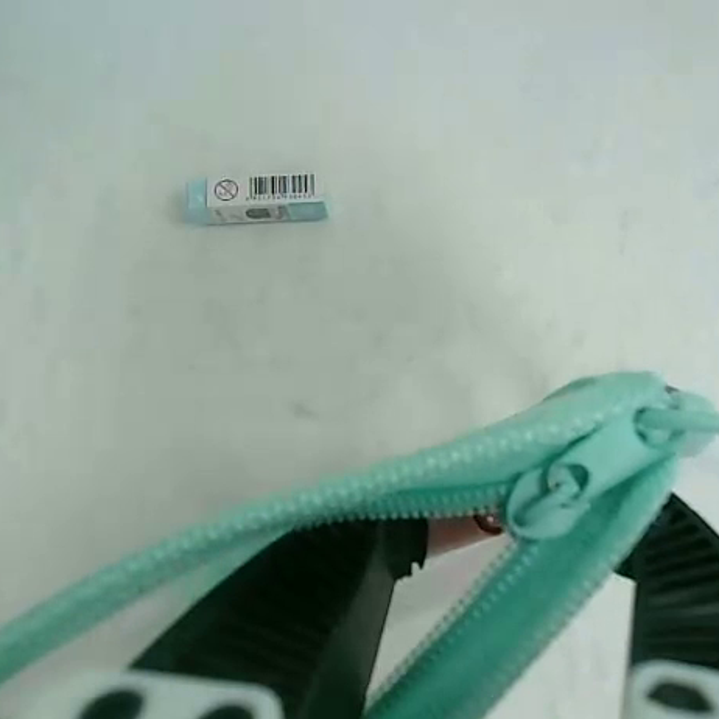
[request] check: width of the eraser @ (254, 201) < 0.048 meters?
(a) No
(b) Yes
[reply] b
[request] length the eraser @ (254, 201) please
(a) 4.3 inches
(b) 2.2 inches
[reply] b
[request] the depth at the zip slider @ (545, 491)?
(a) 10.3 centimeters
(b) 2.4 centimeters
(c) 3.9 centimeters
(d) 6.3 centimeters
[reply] a
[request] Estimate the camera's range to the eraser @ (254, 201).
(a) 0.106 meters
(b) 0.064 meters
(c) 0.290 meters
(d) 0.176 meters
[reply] c
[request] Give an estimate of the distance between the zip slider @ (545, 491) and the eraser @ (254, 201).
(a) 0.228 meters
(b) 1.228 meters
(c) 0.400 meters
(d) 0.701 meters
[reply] a
